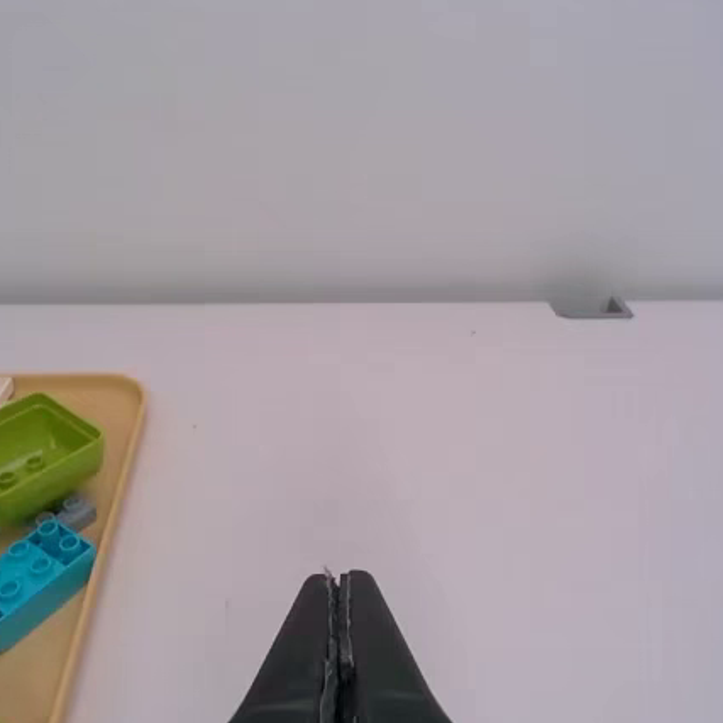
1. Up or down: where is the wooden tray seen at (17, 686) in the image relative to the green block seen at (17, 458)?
down
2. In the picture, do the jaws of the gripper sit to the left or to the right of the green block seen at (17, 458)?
right
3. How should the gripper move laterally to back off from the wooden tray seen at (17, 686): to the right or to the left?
right
